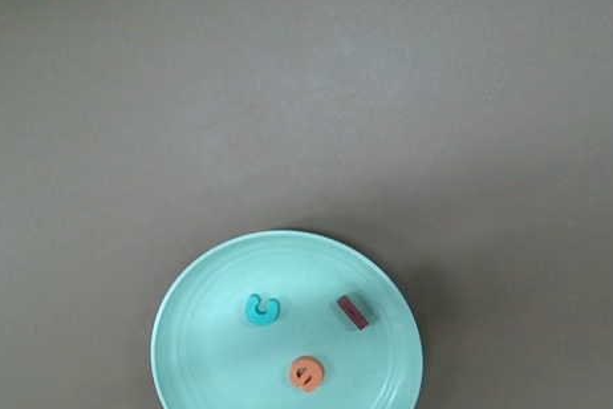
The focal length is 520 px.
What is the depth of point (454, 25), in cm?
34.7
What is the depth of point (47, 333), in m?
0.408
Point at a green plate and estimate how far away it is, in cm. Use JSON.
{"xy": [228, 395], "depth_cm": 39.7}
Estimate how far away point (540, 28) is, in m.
0.344
